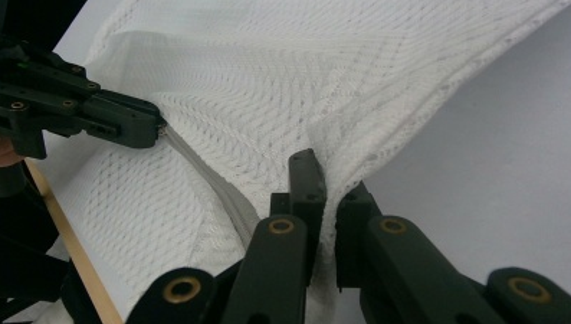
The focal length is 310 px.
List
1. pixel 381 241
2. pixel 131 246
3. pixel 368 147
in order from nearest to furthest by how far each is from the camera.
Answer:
pixel 381 241 < pixel 368 147 < pixel 131 246

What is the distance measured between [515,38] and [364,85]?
0.199 feet

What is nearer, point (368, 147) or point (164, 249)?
point (368, 147)

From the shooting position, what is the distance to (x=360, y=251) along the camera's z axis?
0.077 metres

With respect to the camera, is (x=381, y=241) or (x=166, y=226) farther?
(x=166, y=226)

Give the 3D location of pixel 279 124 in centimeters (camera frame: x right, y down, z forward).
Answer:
(-0.3, -2.1, 17.4)

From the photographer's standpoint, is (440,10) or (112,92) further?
(112,92)

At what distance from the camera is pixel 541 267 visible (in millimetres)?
104

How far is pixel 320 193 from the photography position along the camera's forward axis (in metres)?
0.084

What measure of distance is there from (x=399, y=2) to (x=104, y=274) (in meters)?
0.248

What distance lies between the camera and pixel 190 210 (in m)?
0.187

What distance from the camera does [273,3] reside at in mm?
224

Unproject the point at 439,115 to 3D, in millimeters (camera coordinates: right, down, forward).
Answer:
(69, -21, 138)

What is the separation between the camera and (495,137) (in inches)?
4.81

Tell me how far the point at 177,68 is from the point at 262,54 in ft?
0.285

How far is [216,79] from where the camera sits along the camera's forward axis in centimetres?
21.5

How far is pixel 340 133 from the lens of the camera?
0.122 metres

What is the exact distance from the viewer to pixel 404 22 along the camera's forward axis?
0.160 metres

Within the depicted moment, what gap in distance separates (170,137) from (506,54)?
0.196 metres

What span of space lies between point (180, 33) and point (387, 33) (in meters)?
0.181

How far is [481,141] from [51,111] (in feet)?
0.720

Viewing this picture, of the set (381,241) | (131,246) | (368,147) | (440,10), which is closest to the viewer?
(381,241)

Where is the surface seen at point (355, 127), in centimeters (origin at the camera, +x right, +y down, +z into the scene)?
(2.7, -1.3, 11.8)
